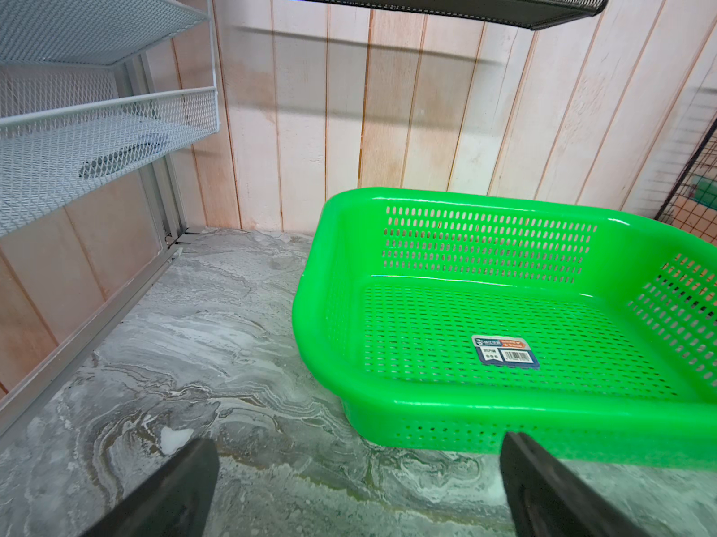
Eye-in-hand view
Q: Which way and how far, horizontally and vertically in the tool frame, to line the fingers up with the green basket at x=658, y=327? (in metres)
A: 0.296 metres right, 0.090 metres down
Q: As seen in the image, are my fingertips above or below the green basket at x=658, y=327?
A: below
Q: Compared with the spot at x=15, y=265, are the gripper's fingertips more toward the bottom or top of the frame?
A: bottom
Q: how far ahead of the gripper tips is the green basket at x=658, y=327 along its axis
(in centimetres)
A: 18.1 centimetres
